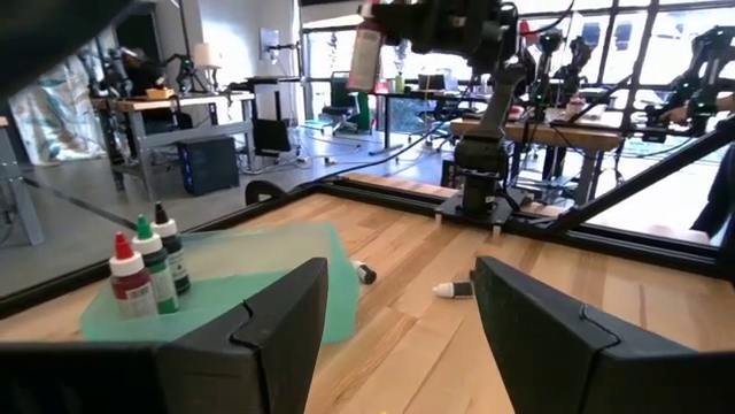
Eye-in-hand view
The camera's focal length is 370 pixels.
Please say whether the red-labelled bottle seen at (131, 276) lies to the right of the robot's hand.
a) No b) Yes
a) No

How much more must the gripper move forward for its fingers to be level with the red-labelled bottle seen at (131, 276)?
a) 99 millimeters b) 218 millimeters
b) 218 millimeters

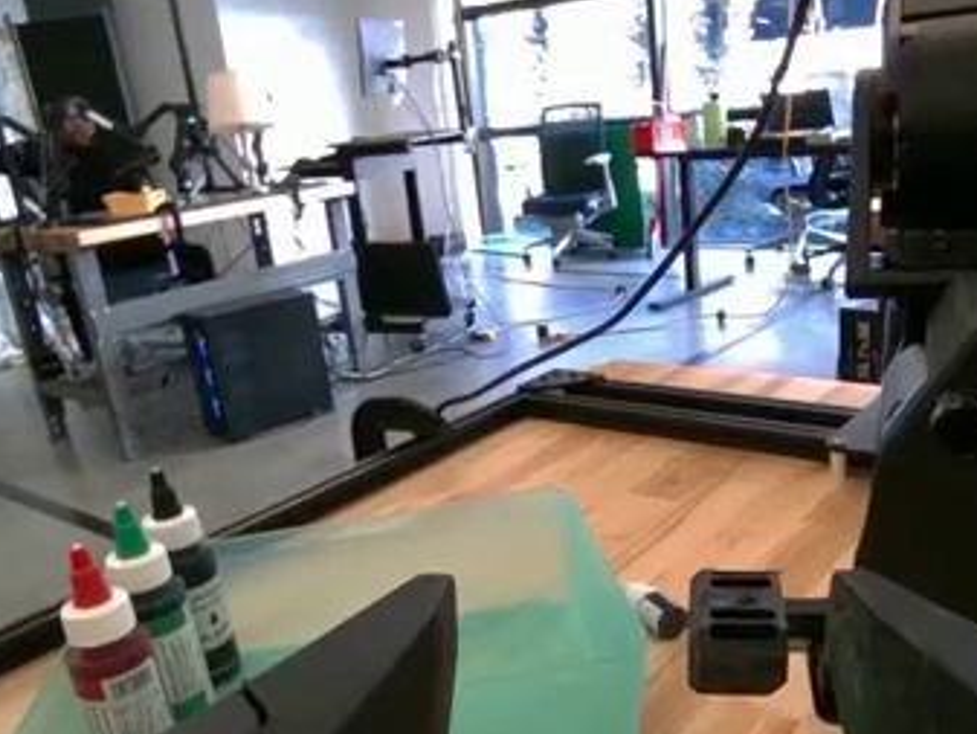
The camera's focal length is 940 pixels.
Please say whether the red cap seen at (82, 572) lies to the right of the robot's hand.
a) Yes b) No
b) No

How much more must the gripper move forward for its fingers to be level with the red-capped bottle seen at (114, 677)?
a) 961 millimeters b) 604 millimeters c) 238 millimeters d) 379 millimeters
c) 238 millimeters

